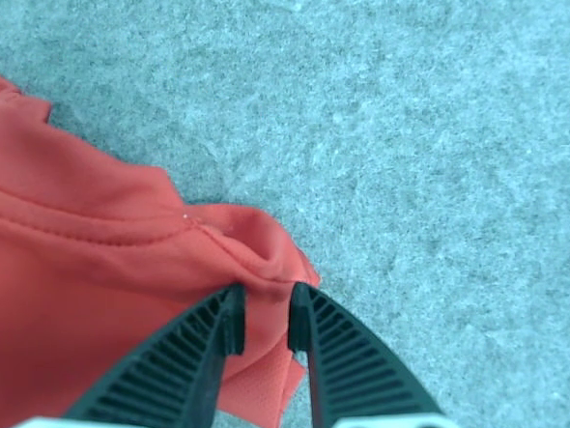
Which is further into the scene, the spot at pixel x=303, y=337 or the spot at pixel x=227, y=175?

The spot at pixel x=227, y=175

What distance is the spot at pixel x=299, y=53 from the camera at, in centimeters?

17.5 centimetres

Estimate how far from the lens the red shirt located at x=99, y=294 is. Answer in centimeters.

14.6 centimetres

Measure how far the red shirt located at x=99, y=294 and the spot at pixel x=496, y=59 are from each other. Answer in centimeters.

16.6 centimetres

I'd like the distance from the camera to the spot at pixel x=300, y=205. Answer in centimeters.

16.7 centimetres

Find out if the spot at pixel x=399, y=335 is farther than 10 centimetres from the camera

Yep

